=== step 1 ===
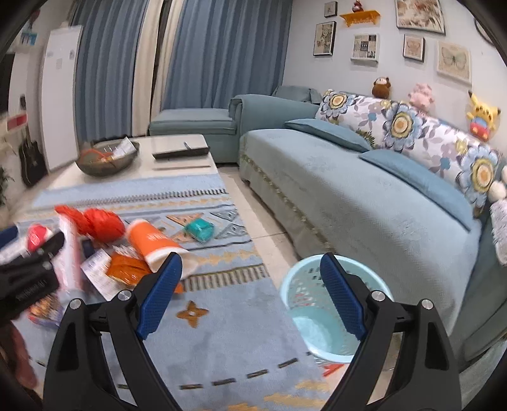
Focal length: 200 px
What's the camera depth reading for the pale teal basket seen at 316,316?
About 47.9 centimeters
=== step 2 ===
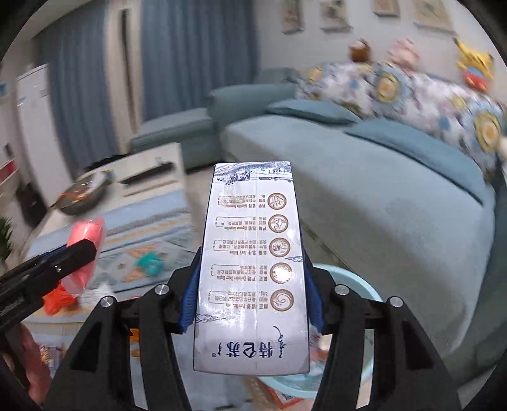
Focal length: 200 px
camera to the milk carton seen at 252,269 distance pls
About 9.4 centimeters
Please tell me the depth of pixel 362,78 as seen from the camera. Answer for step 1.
About 122.2 centimeters
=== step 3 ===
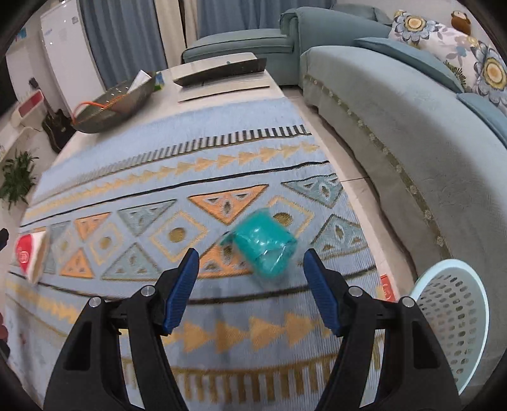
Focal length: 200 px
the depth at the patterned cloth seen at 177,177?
About 22.3 centimeters
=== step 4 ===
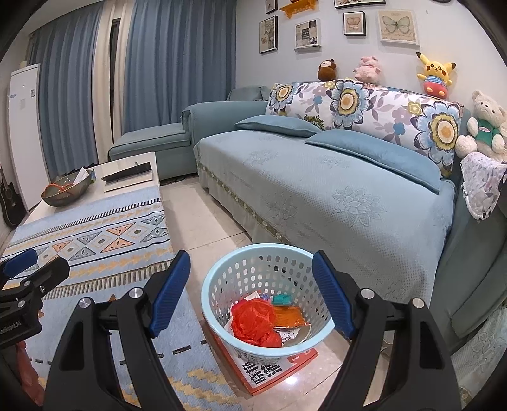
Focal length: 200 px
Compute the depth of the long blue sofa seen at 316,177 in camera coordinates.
About 59.0 centimeters
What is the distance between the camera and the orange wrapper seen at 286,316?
About 41.1 centimeters
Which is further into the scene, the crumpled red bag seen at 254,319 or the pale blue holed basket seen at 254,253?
The pale blue holed basket
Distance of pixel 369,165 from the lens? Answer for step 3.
About 61.4 centimeters
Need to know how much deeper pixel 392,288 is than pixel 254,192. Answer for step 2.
About 22.5 centimeters
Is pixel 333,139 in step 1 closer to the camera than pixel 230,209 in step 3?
No
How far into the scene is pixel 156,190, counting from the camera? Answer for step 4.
About 57.3 centimeters
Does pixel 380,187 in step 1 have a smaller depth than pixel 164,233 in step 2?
No
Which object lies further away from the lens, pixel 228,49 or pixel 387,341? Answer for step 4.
Pixel 228,49
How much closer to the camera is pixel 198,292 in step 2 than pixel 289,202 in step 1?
82.0 centimeters
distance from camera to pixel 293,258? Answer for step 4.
About 44.4 centimeters
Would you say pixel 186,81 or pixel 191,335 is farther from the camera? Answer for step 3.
Pixel 186,81
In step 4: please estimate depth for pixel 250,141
About 101.0 centimeters
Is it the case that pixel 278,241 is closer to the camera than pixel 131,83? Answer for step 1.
Yes
